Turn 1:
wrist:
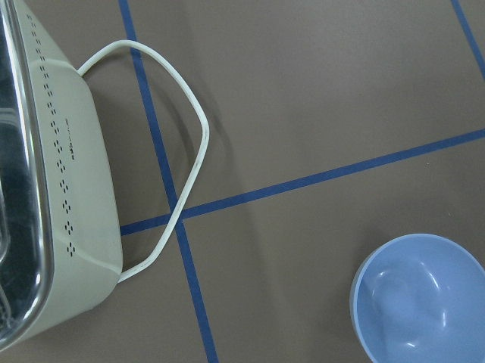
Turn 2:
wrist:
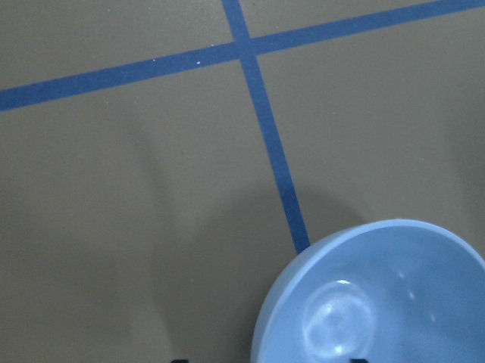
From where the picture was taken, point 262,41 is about 8.0 in away.
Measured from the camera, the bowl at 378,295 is 7.8 in away.
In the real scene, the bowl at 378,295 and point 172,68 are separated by 6.7 in, point to point.
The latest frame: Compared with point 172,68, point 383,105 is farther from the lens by 1.3 in.
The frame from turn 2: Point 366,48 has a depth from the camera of 8.7 in.
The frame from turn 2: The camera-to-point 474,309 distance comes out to 7.1 in.
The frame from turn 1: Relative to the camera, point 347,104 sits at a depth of 16.0 in.
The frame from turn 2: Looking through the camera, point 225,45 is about 7.8 in away.
